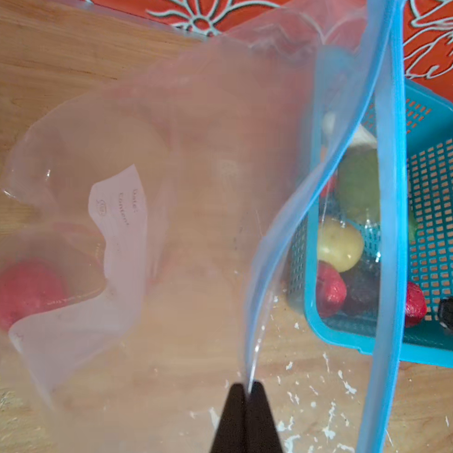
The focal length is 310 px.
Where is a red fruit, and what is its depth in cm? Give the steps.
Location: (26, 291)
Endpoints: (11, 266), (32, 314)
Span in the image = √((32 - 11)² + (314 - 266)²) = 52 px
Physical span ≈ 4.9 cm
Depth = focal length · physical span / span in the image = 310 · 4.9 / 52 = 29.2 cm
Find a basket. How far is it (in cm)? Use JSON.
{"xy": [444, 202], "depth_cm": 45.8}
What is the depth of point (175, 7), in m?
0.459
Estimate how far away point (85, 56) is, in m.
0.401
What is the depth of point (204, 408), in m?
0.329
